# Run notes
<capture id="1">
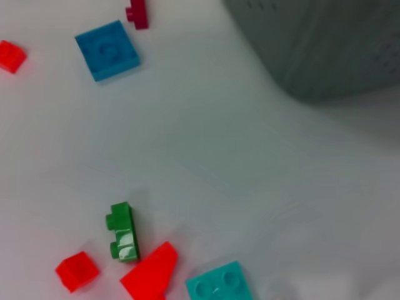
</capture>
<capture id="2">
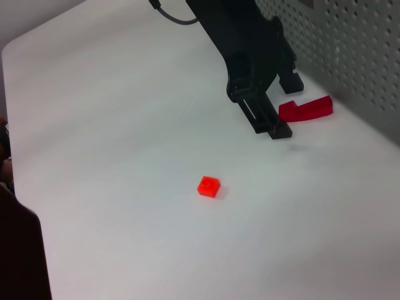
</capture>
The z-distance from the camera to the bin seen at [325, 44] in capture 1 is 19 cm.
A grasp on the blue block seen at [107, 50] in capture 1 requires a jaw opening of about 3 cm.
